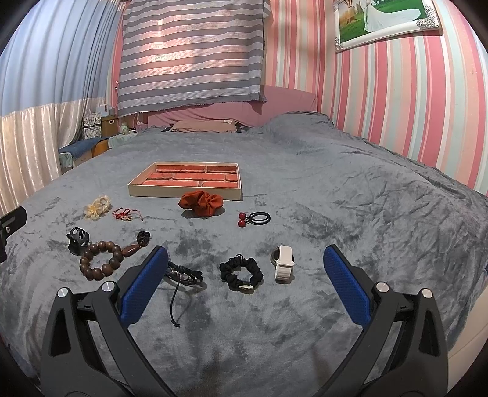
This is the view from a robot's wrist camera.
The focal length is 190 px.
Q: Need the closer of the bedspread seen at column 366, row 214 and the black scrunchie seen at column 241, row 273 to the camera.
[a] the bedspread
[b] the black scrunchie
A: [b]
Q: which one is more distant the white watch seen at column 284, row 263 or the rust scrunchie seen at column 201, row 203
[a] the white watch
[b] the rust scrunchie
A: [b]
